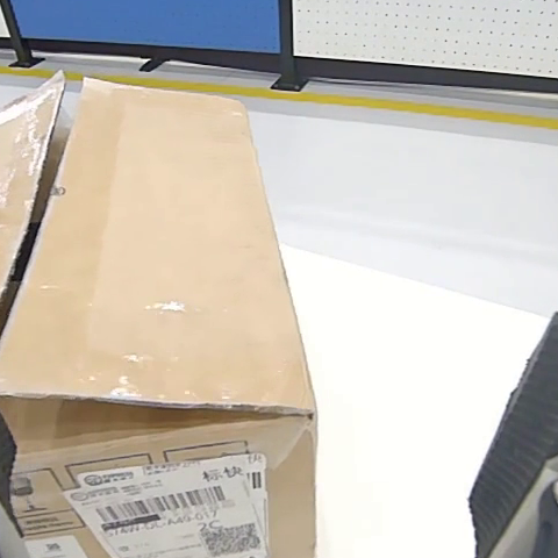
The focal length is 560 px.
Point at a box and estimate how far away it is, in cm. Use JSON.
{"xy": [143, 456], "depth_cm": 21.9}
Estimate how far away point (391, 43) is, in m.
2.259
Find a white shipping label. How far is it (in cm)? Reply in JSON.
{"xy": [185, 528], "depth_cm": 25.8}
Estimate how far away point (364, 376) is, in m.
0.431
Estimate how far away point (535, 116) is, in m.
2.060
